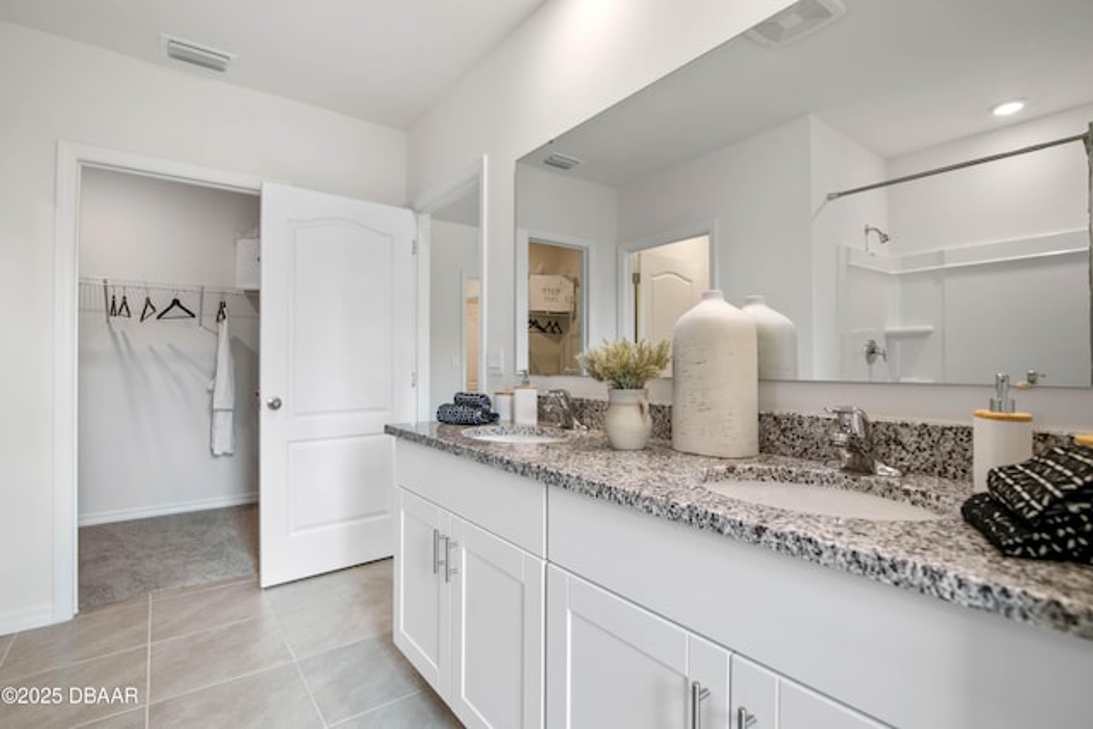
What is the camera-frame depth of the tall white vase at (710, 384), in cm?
118.8
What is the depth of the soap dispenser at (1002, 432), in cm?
81.2
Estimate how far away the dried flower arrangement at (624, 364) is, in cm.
135.0
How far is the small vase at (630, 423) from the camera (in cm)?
129.5
